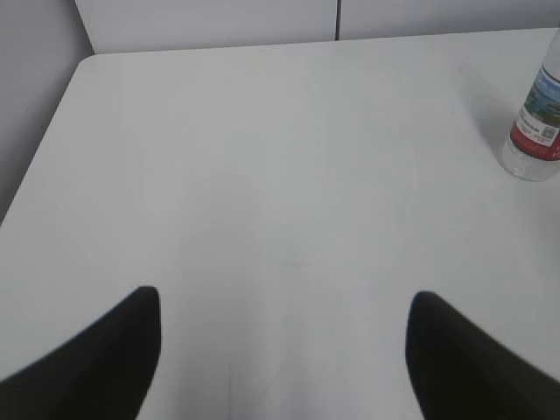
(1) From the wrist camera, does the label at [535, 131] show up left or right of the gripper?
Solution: right
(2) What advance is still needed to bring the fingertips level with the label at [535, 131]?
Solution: around 31.0 cm
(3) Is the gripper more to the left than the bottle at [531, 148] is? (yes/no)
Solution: yes
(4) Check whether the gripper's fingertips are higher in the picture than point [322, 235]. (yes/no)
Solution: no
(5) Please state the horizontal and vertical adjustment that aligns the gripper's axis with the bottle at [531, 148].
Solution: 24.2 cm to the right, 3.4 cm down
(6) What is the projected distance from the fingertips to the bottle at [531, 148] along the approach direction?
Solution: around 31.6 cm
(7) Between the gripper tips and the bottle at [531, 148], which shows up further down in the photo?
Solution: the gripper tips
